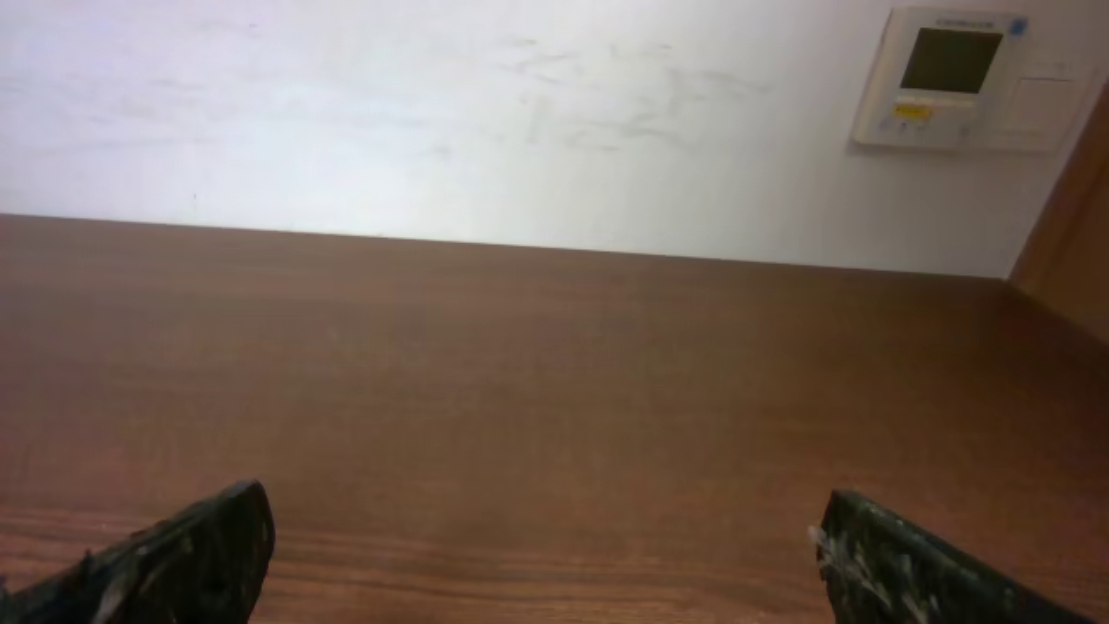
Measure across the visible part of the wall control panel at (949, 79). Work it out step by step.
Actual span ~ 14.0 cm
Endpoints: (871, 73), (1010, 84)
Apparent span = sqrt((1010 - 871)**2 + (84 - 73)**2) = 139 px
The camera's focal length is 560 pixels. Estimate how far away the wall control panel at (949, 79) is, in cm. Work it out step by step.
Distance = focal length * actual span / apparent span = 560 * 14.0 / 139 = 56.4 cm
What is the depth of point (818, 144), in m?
0.58
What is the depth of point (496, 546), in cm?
29.0
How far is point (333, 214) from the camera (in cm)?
61.1
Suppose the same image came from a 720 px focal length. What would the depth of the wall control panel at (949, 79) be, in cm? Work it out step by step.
Distance = focal length * actual span / apparent span = 720 * 14.0 / 139 = 72.5 cm
